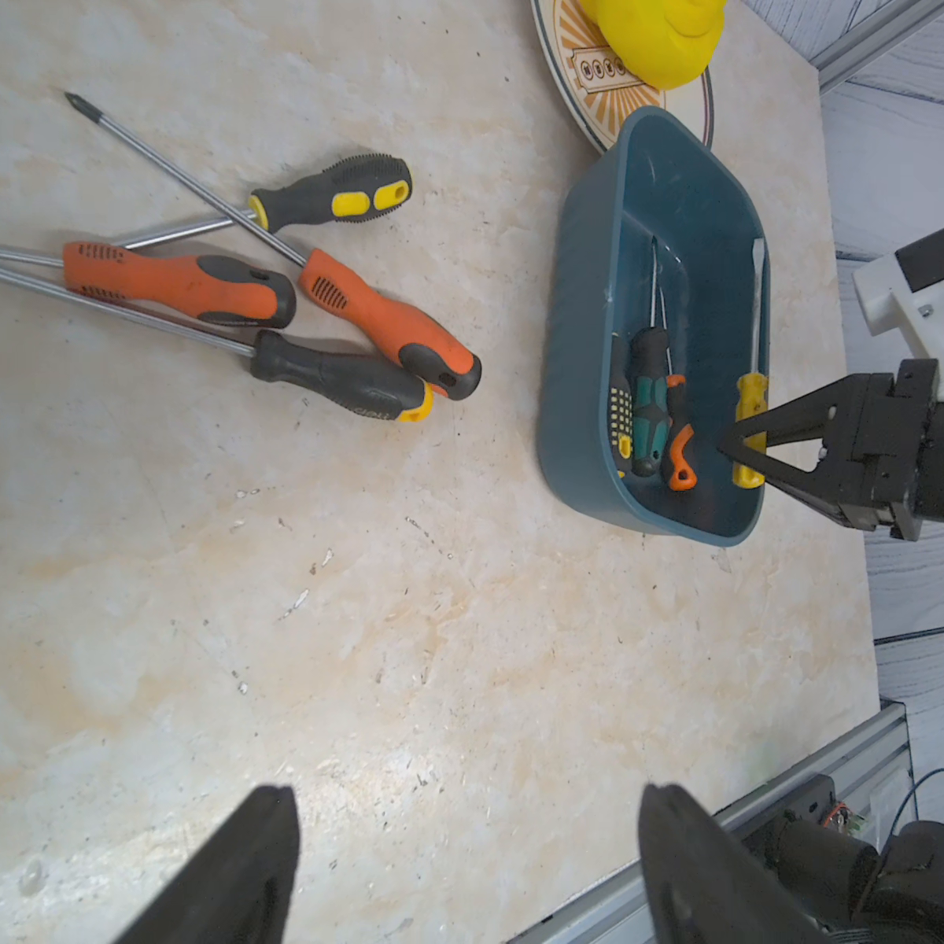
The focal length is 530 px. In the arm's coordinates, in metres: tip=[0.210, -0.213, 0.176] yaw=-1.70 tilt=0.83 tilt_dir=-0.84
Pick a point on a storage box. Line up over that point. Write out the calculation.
Storage box: at (571, 368)
Where the gripper would land: (233, 664)
Offset right in the picture ≈ 0.170 m
Offset up in the picture ≈ 0.144 m
Picture right, in the arm's axes = (cos(yaw), sin(yaw)) = (cos(-1.70), sin(-1.70)) = (-0.129, -0.992)
Picture up, in the arm's axes = (-sin(yaw), cos(yaw)) = (0.992, -0.129)
Move = offset right × picture right + offset up × picture up = 0.170 × (-0.129, -0.992) + 0.144 × (0.992, -0.129) = (0.121, -0.187) m
Target = tip + move = (0.210, -0.213) + (0.121, -0.187) = (0.331, -0.400) m
Length of the move = √(0.121² + (-0.187)²) = 0.223 m
Lined up already (within 0.02 m)? 0.223 ≥ 0.02, so no
